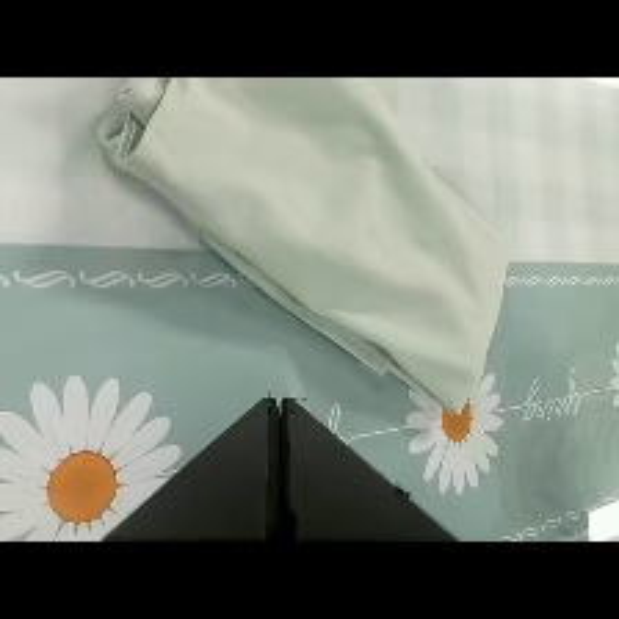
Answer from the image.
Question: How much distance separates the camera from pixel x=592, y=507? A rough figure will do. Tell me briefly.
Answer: Looks like 66 cm.

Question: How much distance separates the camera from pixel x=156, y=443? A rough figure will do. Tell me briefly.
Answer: Looks like 38 cm.

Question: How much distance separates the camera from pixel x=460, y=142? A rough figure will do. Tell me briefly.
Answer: Looks like 57 cm.

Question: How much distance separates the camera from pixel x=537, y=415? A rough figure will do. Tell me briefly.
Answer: Looks like 61 cm.

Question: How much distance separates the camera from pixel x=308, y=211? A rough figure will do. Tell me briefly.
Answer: Looks like 47 cm.

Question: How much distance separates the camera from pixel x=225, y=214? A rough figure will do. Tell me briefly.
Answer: Looks like 42 cm.

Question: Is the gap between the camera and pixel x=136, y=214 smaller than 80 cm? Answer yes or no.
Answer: yes

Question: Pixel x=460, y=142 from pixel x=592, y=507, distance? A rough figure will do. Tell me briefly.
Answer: Somewhere around 38 cm.

